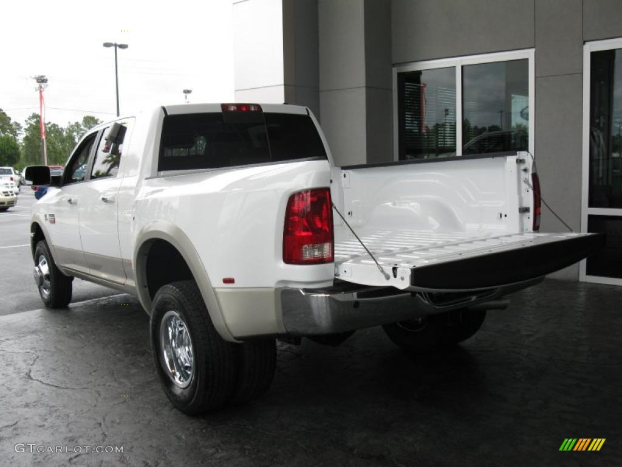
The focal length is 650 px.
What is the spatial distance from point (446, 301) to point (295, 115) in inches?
90.9

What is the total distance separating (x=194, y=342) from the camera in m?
3.75

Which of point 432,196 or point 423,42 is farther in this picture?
point 423,42

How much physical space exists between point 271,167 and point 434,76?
667 centimetres

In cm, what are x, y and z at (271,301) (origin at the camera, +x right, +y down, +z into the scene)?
(-20, 35, 336)

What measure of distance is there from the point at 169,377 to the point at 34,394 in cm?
111

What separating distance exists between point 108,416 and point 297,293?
169cm

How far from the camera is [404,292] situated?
134 inches

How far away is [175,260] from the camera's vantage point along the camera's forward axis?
4.55 m

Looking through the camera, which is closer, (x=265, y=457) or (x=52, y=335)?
(x=265, y=457)

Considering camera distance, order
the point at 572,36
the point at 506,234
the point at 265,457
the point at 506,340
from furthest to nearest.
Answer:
1. the point at 572,36
2. the point at 506,340
3. the point at 506,234
4. the point at 265,457

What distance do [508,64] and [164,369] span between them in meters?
6.44

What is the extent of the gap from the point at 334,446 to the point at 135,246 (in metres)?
1.91

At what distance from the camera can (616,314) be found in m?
6.34

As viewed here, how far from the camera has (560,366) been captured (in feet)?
15.7

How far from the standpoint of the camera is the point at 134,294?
4.92m

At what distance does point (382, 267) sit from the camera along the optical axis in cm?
312

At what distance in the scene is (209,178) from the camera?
12.1ft

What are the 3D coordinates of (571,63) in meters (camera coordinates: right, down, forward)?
(3.16, -2.06, 7.83)

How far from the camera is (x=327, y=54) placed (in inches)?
397

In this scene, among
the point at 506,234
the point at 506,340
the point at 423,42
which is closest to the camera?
the point at 506,234

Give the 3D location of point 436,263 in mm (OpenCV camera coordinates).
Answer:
(607, 145, 3127)
